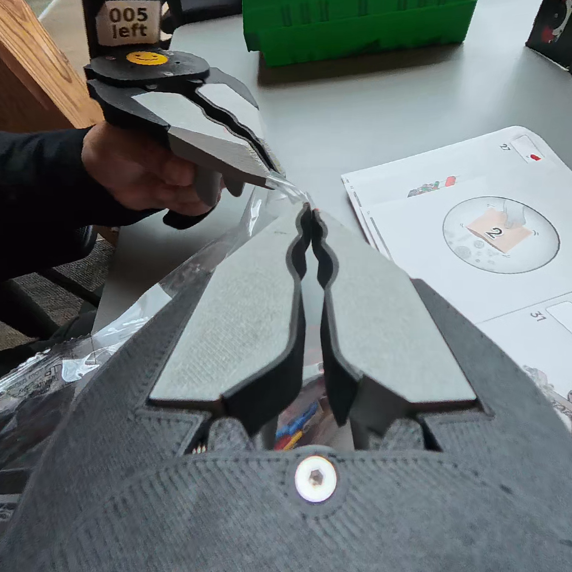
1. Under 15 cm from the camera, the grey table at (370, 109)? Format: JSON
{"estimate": false}
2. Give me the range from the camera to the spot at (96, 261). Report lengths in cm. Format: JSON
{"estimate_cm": 126.6}
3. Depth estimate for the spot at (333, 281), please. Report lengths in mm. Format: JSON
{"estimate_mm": 96}
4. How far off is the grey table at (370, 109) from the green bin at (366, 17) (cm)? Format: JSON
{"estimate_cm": 12.2}
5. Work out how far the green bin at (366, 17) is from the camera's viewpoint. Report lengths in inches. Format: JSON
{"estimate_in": 14.6}
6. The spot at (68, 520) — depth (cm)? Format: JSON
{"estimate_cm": 5.6}
